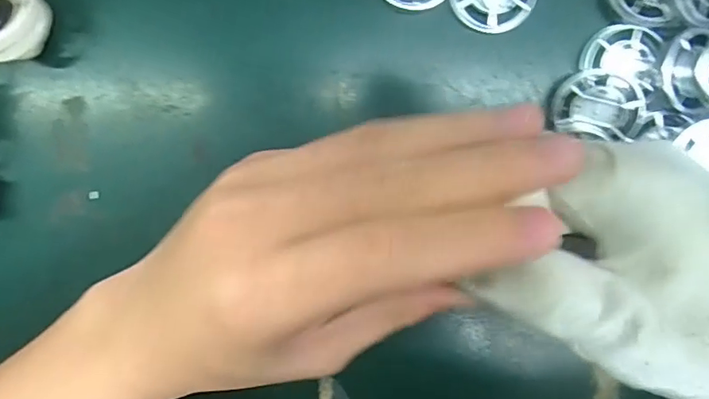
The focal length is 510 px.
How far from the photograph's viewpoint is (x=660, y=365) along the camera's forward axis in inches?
5.86

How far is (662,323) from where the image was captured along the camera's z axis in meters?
0.143

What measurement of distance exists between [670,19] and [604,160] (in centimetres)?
12.6

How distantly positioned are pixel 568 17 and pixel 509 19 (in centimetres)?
3.5

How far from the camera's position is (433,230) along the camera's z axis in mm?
122

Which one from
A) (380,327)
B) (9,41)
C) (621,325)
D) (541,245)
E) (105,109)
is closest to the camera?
(541,245)

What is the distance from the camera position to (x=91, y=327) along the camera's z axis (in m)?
0.195

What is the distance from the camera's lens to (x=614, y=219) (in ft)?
0.490

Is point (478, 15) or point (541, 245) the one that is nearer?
point (541, 245)

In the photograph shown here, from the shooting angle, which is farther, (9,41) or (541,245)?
(9,41)

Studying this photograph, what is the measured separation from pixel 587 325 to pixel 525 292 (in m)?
0.020

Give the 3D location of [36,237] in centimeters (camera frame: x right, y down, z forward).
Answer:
(-16.9, 2.0, 27.3)

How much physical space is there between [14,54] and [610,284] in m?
0.260

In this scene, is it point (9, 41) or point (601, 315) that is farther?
point (9, 41)

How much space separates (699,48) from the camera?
0.229 m

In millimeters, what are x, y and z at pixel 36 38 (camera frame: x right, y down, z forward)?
(-146, -74, 234)

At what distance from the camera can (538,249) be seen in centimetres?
12.6

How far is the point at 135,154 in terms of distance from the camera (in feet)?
0.860

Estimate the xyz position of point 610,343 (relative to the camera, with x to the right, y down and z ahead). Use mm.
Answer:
(75, 42, 150)

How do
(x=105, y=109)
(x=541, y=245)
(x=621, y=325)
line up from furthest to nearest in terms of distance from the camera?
(x=105, y=109)
(x=621, y=325)
(x=541, y=245)

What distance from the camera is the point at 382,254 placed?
0.119 meters

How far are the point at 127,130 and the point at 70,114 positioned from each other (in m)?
0.030

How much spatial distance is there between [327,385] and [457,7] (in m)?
0.204
